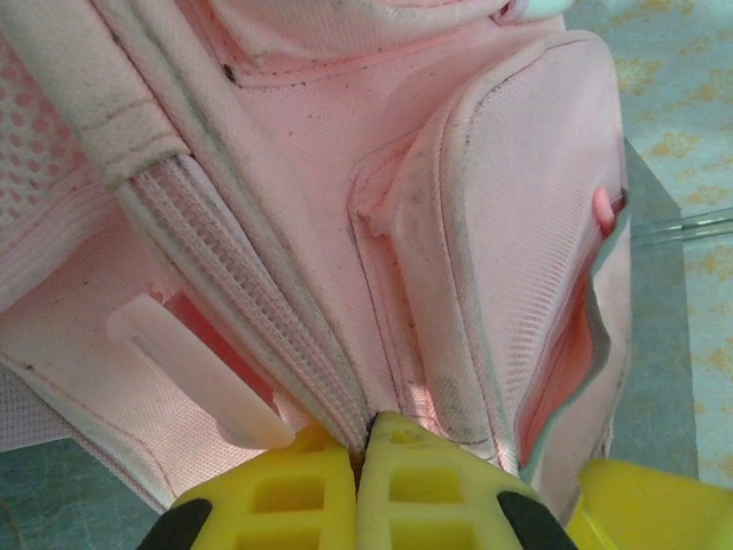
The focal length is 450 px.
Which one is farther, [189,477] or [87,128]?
[189,477]

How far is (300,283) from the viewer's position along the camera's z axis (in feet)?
0.248

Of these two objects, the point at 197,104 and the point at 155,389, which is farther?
the point at 155,389

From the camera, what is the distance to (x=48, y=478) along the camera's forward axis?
0.442ft

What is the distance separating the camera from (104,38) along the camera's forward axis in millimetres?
61

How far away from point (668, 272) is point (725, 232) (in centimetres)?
16.7

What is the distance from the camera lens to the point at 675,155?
559 mm

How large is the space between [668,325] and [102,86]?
2.120ft

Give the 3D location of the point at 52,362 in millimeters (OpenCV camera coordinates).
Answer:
(-70, 20, 101)

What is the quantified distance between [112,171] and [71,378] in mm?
65

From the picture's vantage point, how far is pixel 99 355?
4.13 inches

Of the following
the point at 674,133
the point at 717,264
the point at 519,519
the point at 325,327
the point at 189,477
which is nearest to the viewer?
the point at 519,519

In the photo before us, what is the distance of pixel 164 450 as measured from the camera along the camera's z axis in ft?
0.391

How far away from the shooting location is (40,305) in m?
0.095

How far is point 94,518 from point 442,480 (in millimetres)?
128

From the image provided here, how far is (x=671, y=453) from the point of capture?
1.632 ft

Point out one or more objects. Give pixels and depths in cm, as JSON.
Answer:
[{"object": "bag", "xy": [458, 229], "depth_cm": 10.1}]

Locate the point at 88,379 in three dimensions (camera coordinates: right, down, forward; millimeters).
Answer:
(-65, 25, 106)
